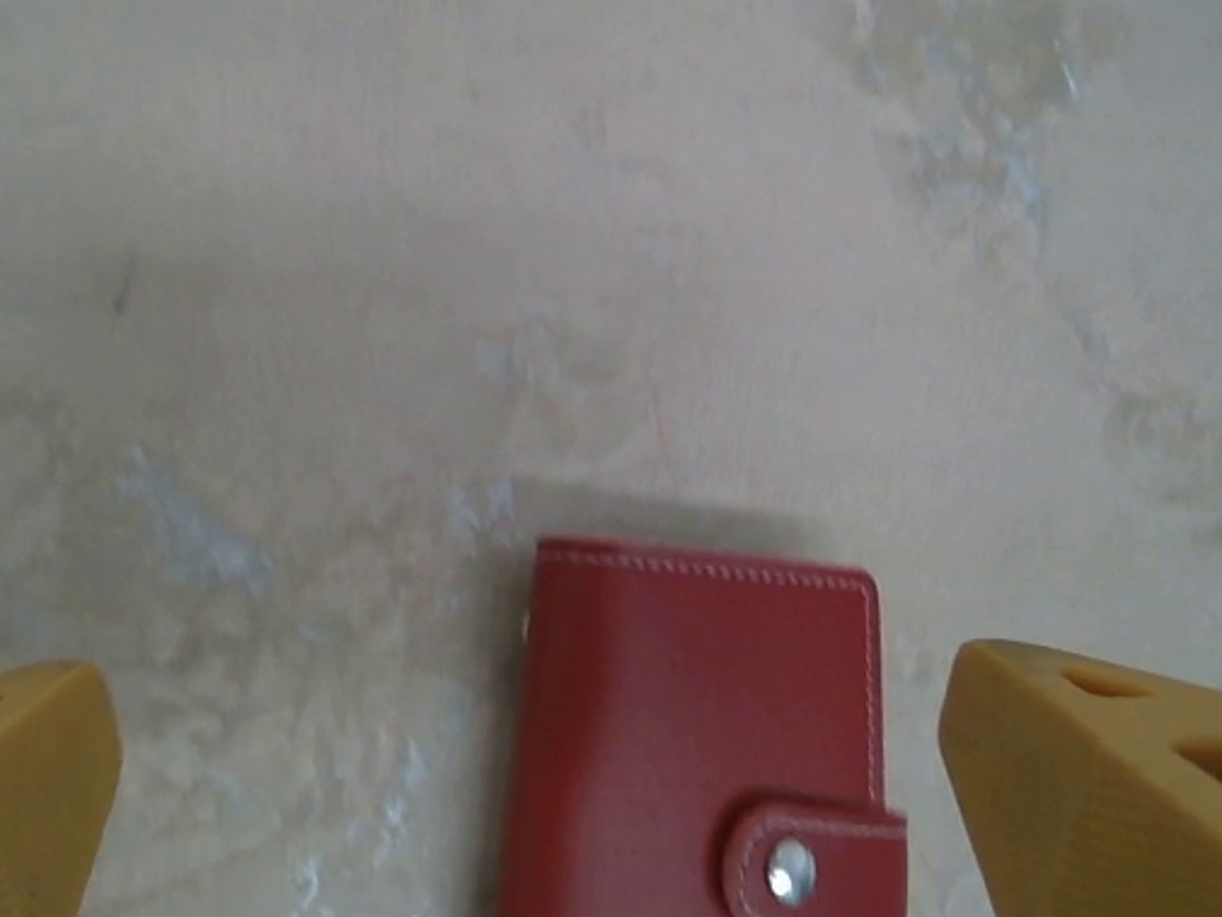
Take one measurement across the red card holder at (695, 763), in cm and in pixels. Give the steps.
Actual size ≈ 6.9 cm
Edges: (516, 736), (882, 736)
Size in pixels = 882 - 516 = 366 px
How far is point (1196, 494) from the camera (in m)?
0.243
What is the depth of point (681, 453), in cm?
20.3
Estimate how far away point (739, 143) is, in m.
0.228
